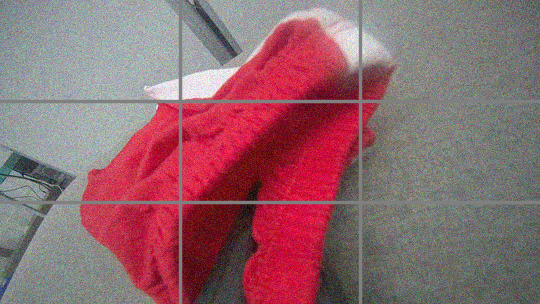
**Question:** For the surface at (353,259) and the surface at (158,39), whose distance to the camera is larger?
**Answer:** the surface at (158,39)

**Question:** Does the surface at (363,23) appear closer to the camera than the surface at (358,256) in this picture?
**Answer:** no

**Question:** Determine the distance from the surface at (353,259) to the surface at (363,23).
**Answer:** 14.7cm

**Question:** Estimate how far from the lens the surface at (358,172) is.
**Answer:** 8.6cm

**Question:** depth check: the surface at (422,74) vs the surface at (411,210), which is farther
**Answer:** the surface at (422,74)

